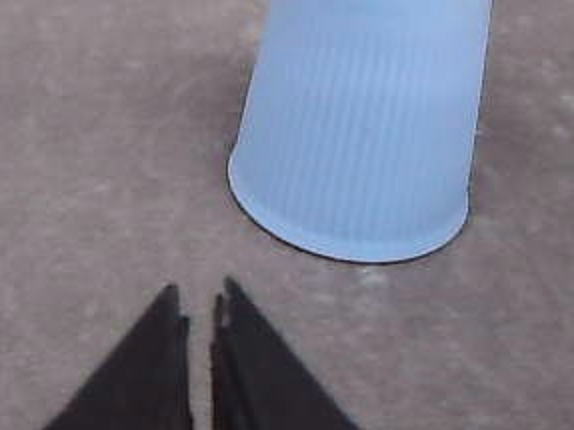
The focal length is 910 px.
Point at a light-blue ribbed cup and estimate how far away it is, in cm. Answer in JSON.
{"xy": [349, 165], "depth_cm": 27.6}
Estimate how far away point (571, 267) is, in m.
0.295
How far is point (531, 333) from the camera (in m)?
0.269
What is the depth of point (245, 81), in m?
0.379
